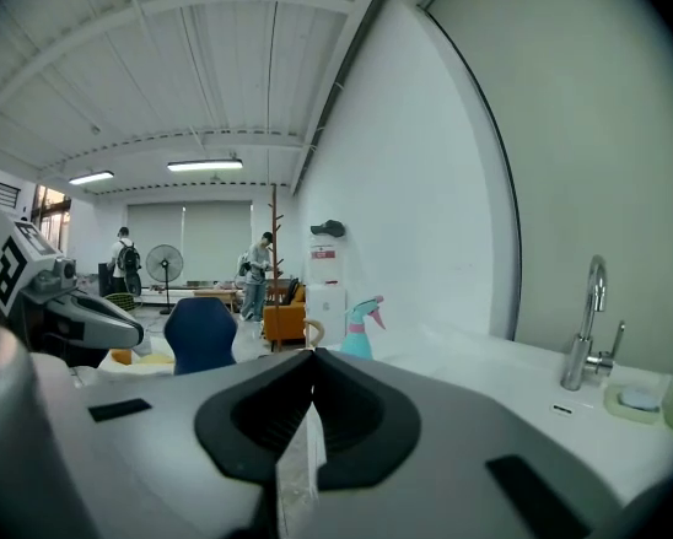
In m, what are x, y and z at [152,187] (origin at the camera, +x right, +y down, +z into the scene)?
(-4.372, -1.948, 2.969)

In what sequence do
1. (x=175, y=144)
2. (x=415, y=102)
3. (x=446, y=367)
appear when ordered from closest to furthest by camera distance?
(x=446, y=367)
(x=415, y=102)
(x=175, y=144)

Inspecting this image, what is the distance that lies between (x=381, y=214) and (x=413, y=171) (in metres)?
0.305

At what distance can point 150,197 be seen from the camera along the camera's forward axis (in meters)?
3.018

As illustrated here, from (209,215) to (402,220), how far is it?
447.1 centimetres

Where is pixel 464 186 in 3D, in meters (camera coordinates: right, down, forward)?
(0.417, -0.261, 0.505)

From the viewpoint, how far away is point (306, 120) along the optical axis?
6.630ft

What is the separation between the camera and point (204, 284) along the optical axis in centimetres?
382.1

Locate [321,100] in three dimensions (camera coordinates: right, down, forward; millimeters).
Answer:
(-122, -1740, 1479)

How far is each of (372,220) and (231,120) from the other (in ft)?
7.830

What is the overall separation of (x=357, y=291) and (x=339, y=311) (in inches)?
10.69

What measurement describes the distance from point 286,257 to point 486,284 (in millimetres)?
4149

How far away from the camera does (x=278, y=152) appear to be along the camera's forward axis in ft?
8.951

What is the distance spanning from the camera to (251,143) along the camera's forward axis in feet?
6.993

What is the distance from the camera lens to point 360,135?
1.134 meters

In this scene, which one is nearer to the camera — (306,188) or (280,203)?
(306,188)

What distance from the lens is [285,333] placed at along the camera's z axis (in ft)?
6.751

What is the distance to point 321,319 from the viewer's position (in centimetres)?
140.9

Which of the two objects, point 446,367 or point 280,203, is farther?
point 280,203

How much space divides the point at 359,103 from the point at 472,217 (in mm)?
1245

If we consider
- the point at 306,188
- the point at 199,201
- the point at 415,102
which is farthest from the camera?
the point at 199,201

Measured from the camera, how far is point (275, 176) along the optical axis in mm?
3588

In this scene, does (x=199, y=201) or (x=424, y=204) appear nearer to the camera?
(x=424, y=204)
